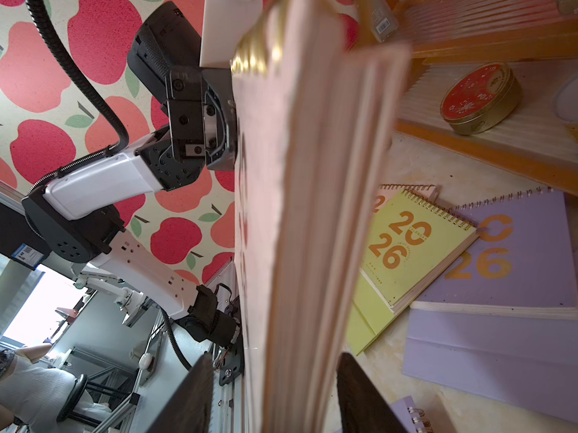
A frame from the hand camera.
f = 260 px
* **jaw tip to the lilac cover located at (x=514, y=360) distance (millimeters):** 277
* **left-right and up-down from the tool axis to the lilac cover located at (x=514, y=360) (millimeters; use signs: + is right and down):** 222, 129
